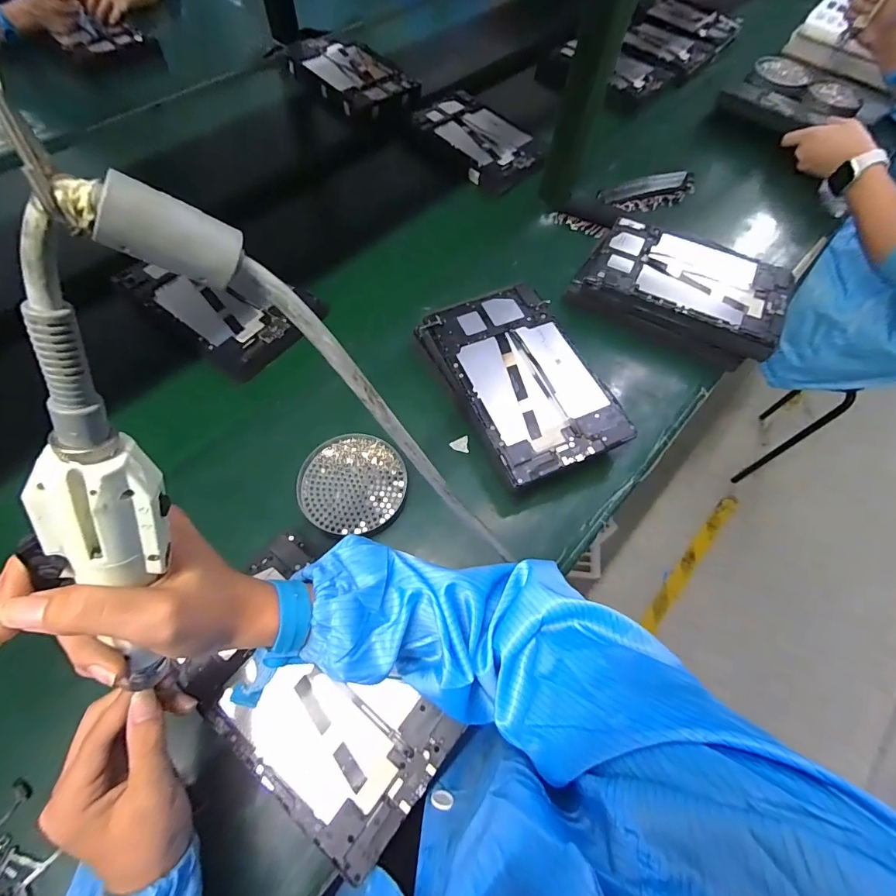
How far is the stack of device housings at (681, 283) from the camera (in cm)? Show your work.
Opposite edges: (585, 261), (781, 328)
True size ≈ 28.1 cm
Size in pixels = √((781 - 585)² + (328 - 261)²) = 207 px
Focal length ≈ 440 px
Distance = focal length × true size / size in pixels = 440 × 28.1 / 207 = 59.7 cm
